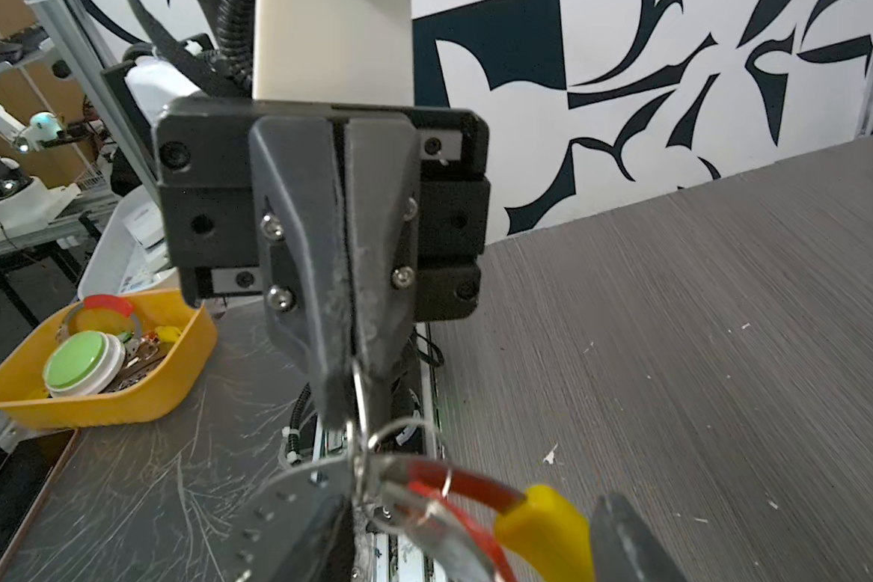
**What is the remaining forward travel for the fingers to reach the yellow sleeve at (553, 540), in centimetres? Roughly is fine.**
Looks like 1 cm.

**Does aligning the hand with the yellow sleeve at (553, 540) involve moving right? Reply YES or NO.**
YES.

